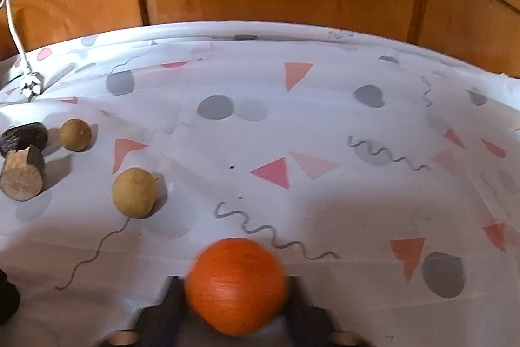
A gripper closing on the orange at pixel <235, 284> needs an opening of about 1.4 inches.
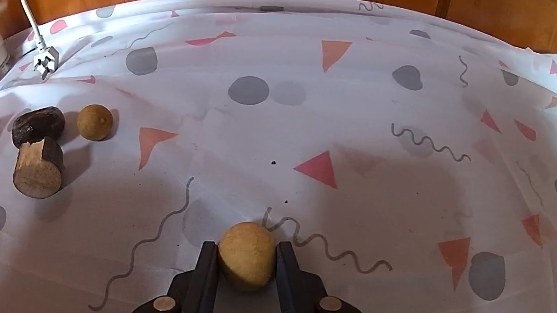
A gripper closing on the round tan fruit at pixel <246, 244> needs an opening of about 0.9 inches.
